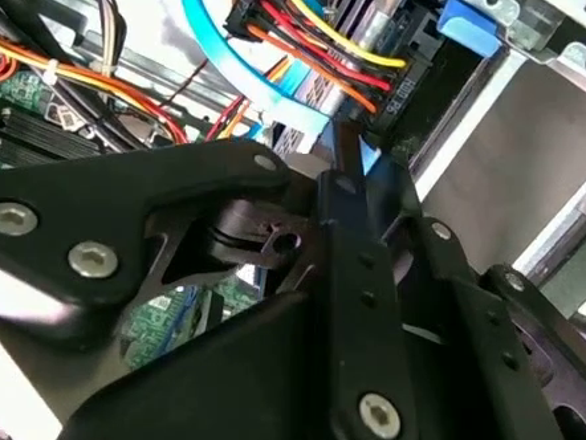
What's the depth to the surface at x=12, y=396? Approximately 0.069 metres
What's the depth to the surface at x=338, y=423? Approximately 0.062 metres
What's the depth to the surface at x=215, y=74? Approximately 0.306 metres
What's the depth to the surface at x=131, y=31? Approximately 0.293 metres
What's the depth to the surface at x=118, y=149? Approximately 0.244 metres
